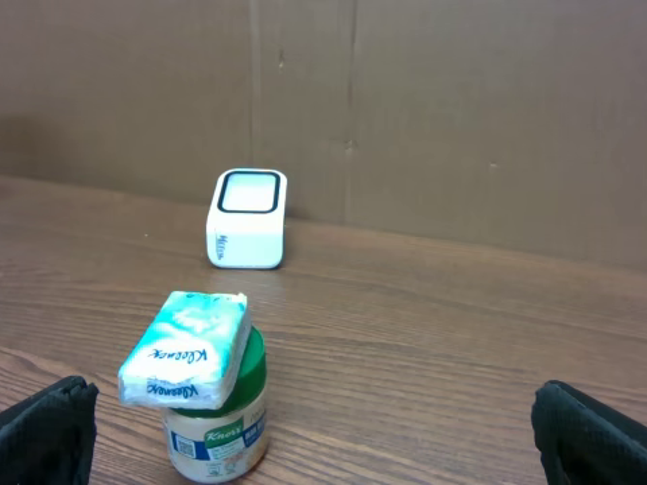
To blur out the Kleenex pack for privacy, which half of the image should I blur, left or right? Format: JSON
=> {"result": "left"}
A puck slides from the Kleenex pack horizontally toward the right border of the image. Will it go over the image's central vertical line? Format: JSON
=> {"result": "yes"}
